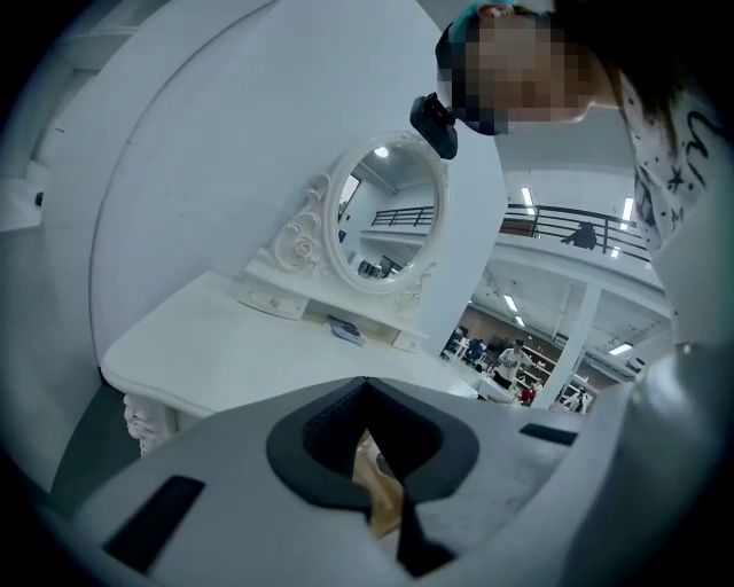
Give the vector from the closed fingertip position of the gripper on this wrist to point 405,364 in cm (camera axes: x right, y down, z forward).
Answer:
(12.7, 18.2, 44.7)

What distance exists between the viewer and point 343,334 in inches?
20.84

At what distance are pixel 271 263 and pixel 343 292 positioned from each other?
259mm

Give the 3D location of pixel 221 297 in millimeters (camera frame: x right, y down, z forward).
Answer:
(-346, 7, 348)

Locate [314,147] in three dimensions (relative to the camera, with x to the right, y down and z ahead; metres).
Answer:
(-0.161, -0.467, 0.440)

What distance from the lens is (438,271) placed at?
836mm

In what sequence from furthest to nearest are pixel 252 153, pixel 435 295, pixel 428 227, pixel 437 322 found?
pixel 437 322, pixel 435 295, pixel 428 227, pixel 252 153

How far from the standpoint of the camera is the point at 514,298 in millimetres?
4176

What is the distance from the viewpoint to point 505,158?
2.88 metres

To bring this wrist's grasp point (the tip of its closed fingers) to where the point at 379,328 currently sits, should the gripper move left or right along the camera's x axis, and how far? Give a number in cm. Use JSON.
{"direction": "right", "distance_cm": 4.9}

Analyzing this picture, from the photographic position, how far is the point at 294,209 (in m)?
0.48

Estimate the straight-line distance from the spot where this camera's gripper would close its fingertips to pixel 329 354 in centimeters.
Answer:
30.2

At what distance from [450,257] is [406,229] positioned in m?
0.32

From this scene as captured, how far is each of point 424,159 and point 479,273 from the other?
869mm

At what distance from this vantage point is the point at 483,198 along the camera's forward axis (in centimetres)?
87.5

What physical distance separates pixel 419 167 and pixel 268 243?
0.66 metres

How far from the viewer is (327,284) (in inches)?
22.79

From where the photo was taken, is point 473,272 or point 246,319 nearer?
point 246,319

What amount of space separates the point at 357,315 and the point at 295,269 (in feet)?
0.94

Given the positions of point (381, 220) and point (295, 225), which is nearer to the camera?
point (295, 225)

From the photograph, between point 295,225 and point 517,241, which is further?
point 517,241

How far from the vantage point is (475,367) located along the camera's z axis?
18.515 ft

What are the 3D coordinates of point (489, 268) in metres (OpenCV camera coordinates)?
(2.991, -0.627, 3.669)

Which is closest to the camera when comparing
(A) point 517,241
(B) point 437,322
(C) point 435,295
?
(C) point 435,295

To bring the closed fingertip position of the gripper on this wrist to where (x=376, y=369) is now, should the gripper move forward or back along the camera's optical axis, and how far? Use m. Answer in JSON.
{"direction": "forward", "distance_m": 0.315}

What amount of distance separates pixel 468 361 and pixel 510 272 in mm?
4111

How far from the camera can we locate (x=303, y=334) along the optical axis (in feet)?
1.35
